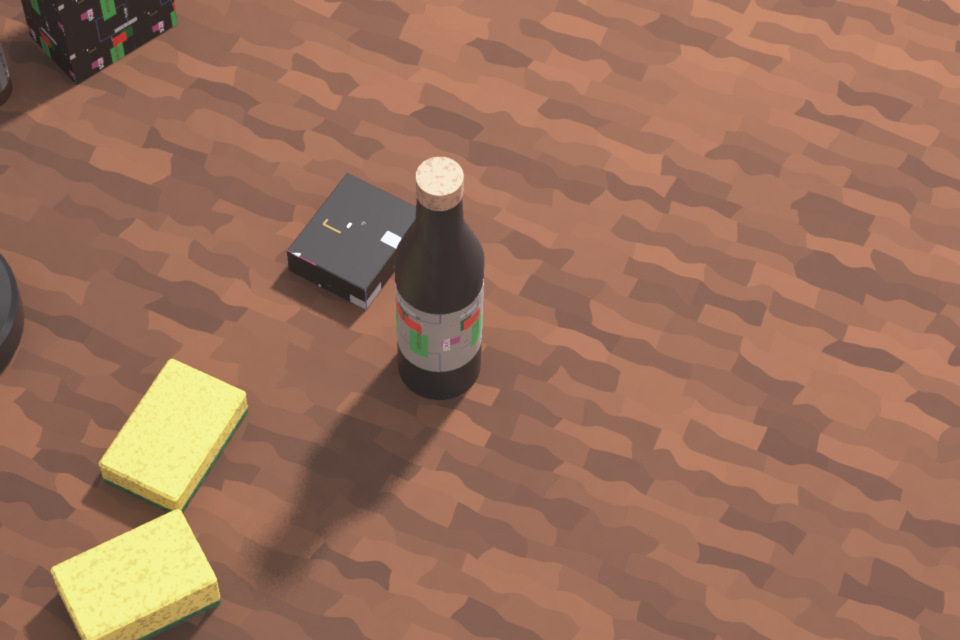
Input: What's the range from the camera to the sponge @ x=138, y=582?
Output: Around 1.37 m.
Input: What is the depth value of the bottle @ x=439, y=288?
Output: 1.37 m, roughly.
Input: How do the spot at pixel x=27, y=8 and the spot at pixel x=417, y=213 compare, which is closer to the camera?
Output: The spot at pixel x=417, y=213, I think.
Input: Give me the depth of the spot at pixel x=97, y=623.
Output: About 1.35 m.
Input: Report the depth value at the box @ x=352, y=241.
Output: Estimated at 1.53 m.
